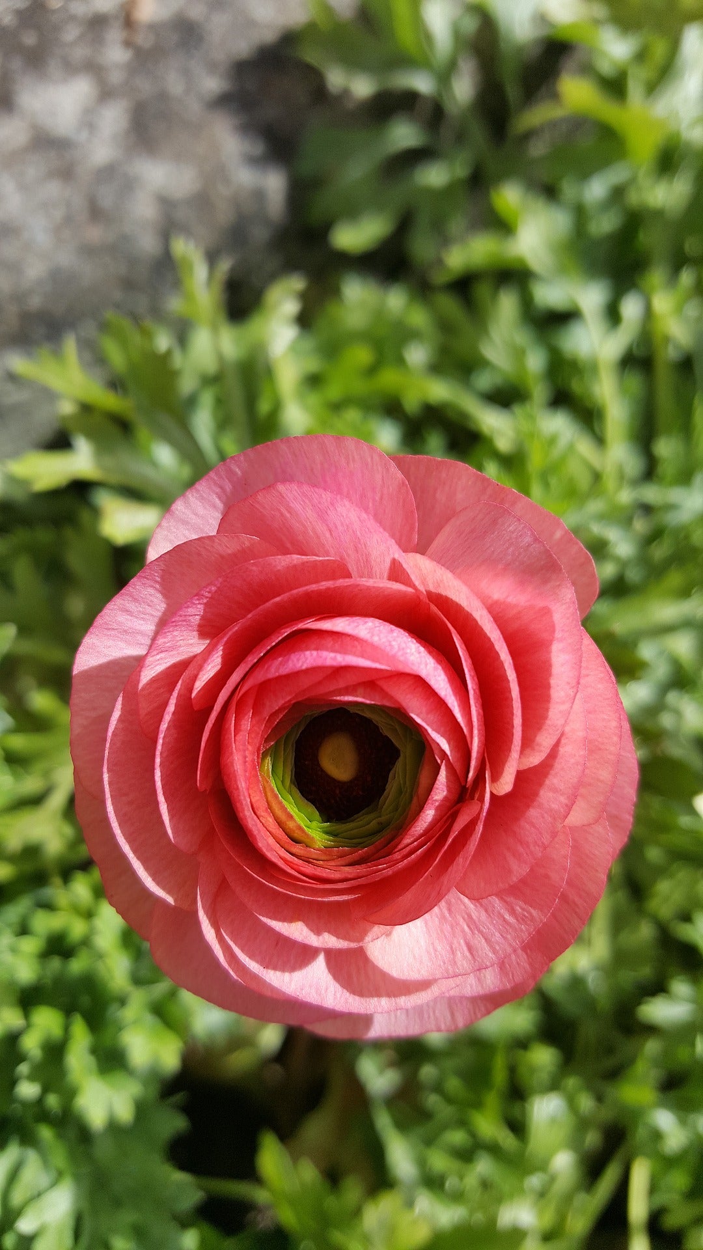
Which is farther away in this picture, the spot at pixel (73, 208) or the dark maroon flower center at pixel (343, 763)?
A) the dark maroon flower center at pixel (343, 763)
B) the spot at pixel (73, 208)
B
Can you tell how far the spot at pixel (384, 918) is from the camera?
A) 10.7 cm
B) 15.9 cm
B
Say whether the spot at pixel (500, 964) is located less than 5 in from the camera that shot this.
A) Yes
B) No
B
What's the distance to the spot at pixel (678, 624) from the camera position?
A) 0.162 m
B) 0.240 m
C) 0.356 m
B
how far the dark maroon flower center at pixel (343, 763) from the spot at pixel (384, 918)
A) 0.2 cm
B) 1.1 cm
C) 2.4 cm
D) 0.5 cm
C
